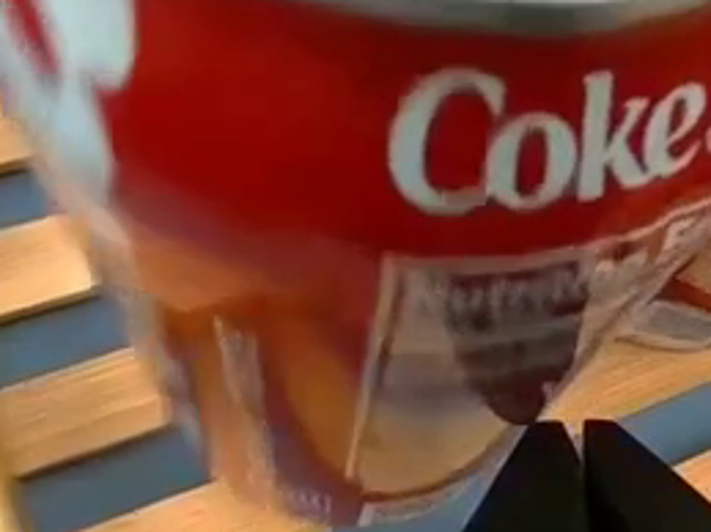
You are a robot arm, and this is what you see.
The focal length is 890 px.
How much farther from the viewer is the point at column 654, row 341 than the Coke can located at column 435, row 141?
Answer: 11.0 cm.
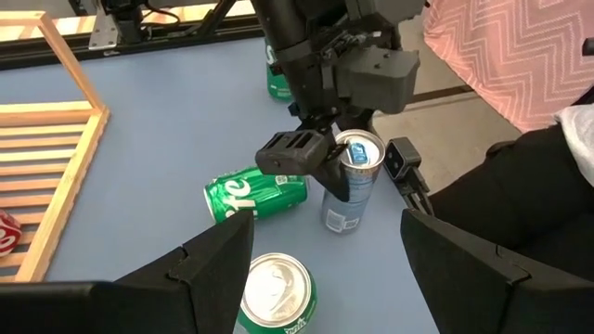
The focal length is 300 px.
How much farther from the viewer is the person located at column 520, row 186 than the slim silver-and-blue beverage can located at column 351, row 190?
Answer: 25.3 cm.
